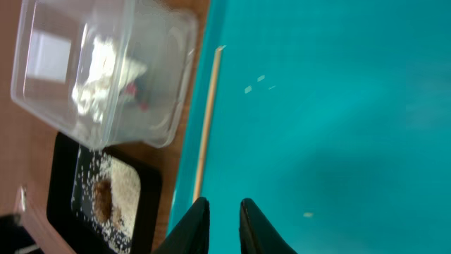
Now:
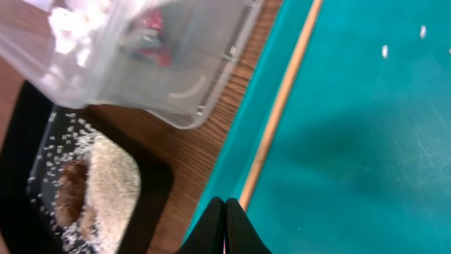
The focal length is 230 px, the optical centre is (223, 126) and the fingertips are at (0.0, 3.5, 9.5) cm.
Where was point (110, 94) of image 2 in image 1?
[117, 136]
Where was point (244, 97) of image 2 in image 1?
[187, 123]
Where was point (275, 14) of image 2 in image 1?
[196, 71]
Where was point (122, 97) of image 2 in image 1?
[123, 135]
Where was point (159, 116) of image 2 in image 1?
[147, 141]
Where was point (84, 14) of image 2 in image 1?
[92, 90]
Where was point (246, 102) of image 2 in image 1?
[189, 126]
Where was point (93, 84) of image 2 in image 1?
[107, 134]
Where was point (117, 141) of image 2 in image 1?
[125, 160]
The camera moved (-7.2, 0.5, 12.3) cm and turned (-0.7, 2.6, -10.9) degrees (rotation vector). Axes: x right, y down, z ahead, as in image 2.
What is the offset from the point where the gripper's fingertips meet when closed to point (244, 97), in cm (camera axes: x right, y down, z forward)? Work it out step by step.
In image 1: (187, 123)
Lens distortion: small
With the camera's turn undone = (187, 123) rotated by (0.7, -2.6, 10.9) degrees = (178, 112)
Parallax in x = 178 - 244 = -66 px
Pixels from centre = 178 - 223 = -45 px
Depth = (focal length · move right - pixels from centre · move ahead) / parallax = (230 · (-7.2) - (-45) · 12.3) / (-66) = (-1656 - (-553.5)) / (-66) = -1102.5 / (-66) = 16.7 cm
Right of the camera = (x - centre x) · depth / focal length = (244 - 223) · 16.7 / 230 = 1.5 cm
Down from the camera = (y - centre y) · depth / focal length = (97 - 126) · 16.7 / 230 = -2.1 cm
Offset = (right, down, depth) - fingertips = (1.5, -2.1, 16.7) - (0.0, 3.5, 9.5) = (1.5, -5.6, 7.2) cm
Between the fingers? no
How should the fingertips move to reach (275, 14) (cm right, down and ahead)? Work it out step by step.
In image 1: (196, 71)
Lens distortion: small
With the camera's turn undone = (196, 71) rotated by (0.7, -2.6, 10.9) degrees = (197, 63)
Parallax in x = 197 - 275 = -78 px
Pixels from centre = 197 - 223 = -26 px
Depth = (focal length · move right - pixels from centre · move ahead) / parallax = (230 · (-7.2) - (-26) · 12.3) / (-78) = (-1656 - (-319.8)) / (-78) = -1336.2 / (-78) = 17.1 cm
Right of the camera = (x - centre x) · depth / focal length = (275 - 223) · 17.1 / 230 = 3.9 cm
Down from the camera = (y - centre y) · depth / focal length = (14 - 126) · 17.1 / 230 = -8.3 cm
Offset = (right, down, depth) - fingertips = (3.9, -8.3, 17.1) - (0.0, 3.5, 9.5) = (3.9, -11.8, 7.6) cm
Between the fingers? no
